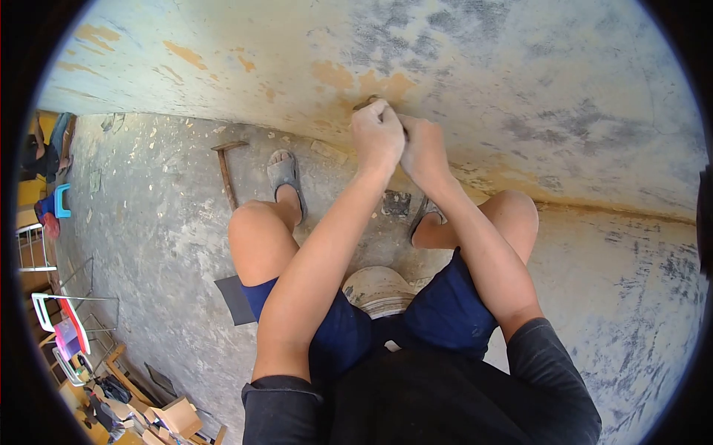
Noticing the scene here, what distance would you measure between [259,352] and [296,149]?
2.311 ft

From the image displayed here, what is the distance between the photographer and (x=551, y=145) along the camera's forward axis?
0.253 meters

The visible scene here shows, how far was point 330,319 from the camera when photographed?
0.349 metres

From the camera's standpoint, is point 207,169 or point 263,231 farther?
point 207,169

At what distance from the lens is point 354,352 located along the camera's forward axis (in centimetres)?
35.0

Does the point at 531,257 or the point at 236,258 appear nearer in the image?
the point at 236,258

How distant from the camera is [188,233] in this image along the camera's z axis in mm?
770

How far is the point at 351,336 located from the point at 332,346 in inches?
1.81

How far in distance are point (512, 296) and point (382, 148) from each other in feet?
0.932

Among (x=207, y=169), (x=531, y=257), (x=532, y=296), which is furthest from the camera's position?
(x=207, y=169)

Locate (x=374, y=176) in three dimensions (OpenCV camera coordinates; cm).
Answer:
(1.1, -5.5, 26.8)

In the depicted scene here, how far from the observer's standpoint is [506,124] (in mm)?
267

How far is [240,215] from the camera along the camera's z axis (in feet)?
0.901

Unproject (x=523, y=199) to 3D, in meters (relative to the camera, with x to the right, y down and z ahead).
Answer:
(0.278, -0.041, 0.333)

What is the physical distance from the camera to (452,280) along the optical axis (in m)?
0.395

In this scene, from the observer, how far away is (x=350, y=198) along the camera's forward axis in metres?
0.265

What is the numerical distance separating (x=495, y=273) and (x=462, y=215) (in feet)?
0.332

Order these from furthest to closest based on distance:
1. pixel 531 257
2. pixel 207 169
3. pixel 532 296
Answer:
pixel 207 169 > pixel 531 257 > pixel 532 296

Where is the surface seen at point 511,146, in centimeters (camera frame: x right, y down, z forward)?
(25.9, -13.6, 33.1)

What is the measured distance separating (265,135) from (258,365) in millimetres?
774

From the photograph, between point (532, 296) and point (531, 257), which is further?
point (531, 257)

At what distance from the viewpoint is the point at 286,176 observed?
71.0cm

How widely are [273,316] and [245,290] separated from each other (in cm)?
9.2
